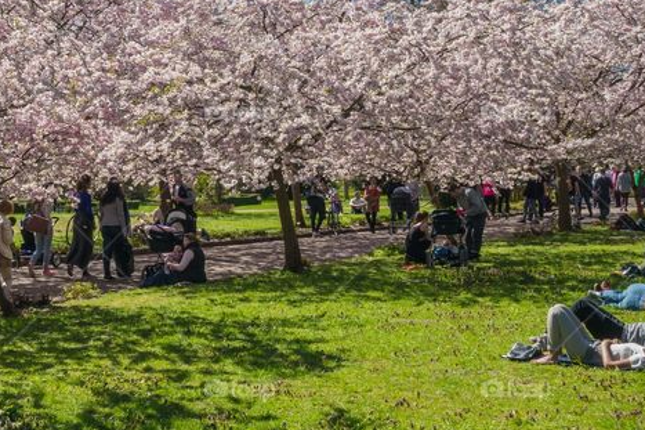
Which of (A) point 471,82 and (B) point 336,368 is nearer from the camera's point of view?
(B) point 336,368

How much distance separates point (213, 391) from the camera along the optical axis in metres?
8.20

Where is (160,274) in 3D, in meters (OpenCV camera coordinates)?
(-2.82, 1.04, 15.99)

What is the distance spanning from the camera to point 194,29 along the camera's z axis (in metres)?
17.0

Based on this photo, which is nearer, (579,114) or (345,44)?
(345,44)

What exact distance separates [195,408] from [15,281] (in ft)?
35.6

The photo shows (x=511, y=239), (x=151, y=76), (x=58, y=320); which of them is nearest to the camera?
(x=58, y=320)

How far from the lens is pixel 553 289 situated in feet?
47.2

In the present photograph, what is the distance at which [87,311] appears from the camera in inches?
513

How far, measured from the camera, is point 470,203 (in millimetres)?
18914

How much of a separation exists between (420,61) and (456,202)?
8.16 metres

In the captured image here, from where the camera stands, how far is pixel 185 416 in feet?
24.2

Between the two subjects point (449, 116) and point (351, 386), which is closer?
point (351, 386)

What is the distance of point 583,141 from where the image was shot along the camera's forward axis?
2387 cm

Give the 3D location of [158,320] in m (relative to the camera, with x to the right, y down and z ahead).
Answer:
(-2.18, 1.39, 12.18)

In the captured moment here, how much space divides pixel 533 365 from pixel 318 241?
16.9 meters

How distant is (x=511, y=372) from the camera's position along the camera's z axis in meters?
8.99

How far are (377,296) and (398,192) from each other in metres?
14.4

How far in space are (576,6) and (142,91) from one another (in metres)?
15.3

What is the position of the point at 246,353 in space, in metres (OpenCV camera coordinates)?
(-0.82, 1.47, 9.93)

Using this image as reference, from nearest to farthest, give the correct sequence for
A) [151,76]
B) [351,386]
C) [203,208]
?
[351,386], [151,76], [203,208]

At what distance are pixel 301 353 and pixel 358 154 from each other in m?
9.07

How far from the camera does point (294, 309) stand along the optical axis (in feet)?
42.5
